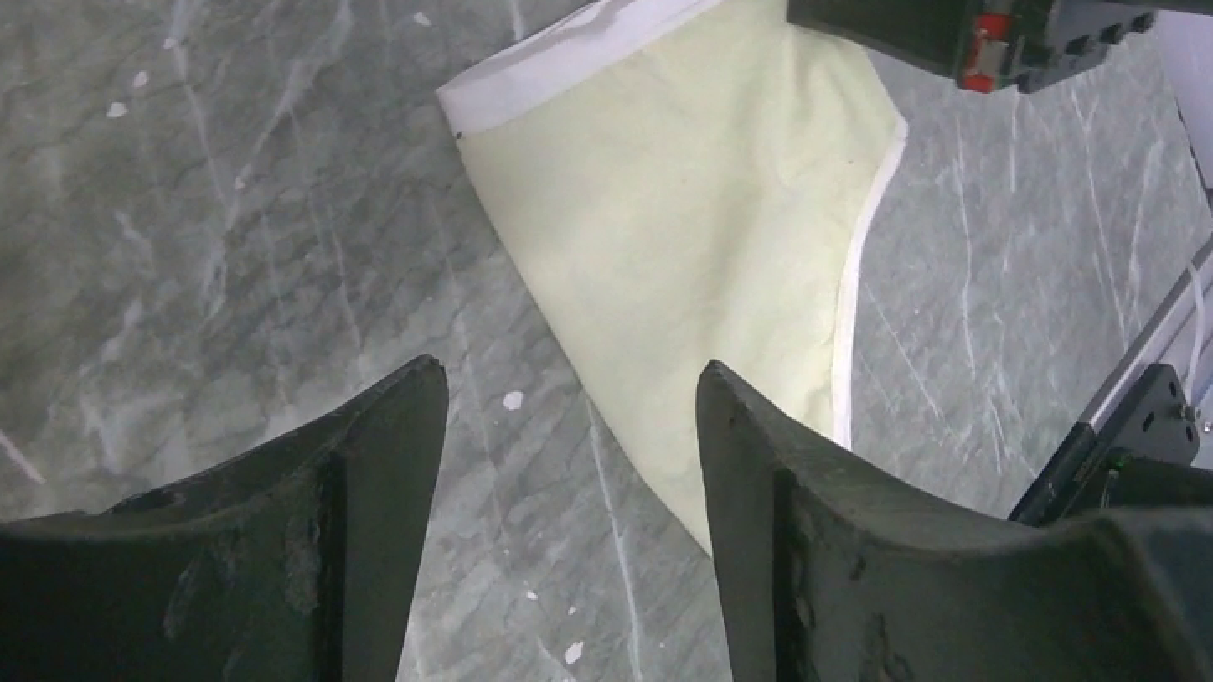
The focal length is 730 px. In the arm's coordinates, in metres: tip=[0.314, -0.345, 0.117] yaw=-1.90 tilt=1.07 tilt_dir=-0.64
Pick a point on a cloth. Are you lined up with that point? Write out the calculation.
Cloth: at (681, 133)
Going straight down, the gripper lands at: (429, 362)
Gap right in the picture ≈ 0.093 m
Gap up in the picture ≈ 0.089 m
Picture right, in the arm's axes = (cos(yaw), sin(yaw)) = (cos(-1.90), sin(-1.90)) = (-0.323, -0.946)
Picture up, in the arm's axes = (-sin(yaw), cos(yaw)) = (0.946, -0.323)
Move = gap right × picture right + gap up × picture up = 0.093 × (-0.323, -0.946) + 0.089 × (0.946, -0.323) = (0.054, -0.117) m
Target = tip + move = (0.314, -0.345) + (0.054, -0.117) = (0.368, -0.462) m
Distance to move = √(0.054² + (-0.117)²) = 0.129 m
Lined up (within 0.02 m)? 0.129 ≥ 0.02, so no
